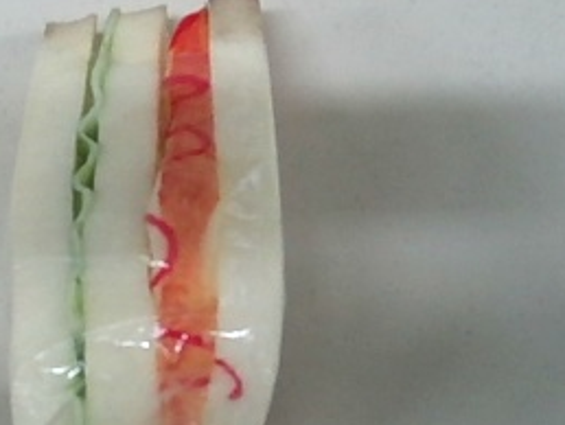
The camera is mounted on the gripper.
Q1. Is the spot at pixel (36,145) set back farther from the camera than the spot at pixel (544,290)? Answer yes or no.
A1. No.

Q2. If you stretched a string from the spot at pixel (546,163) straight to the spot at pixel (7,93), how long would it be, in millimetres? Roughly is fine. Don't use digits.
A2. One hundred thirty-five millimetres.

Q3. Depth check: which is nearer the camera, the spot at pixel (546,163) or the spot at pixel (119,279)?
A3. The spot at pixel (119,279).

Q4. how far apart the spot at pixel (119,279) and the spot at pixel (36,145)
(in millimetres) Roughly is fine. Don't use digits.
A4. Thirty-two millimetres.

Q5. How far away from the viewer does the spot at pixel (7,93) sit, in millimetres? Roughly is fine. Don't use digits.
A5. Two hundred four millimetres.

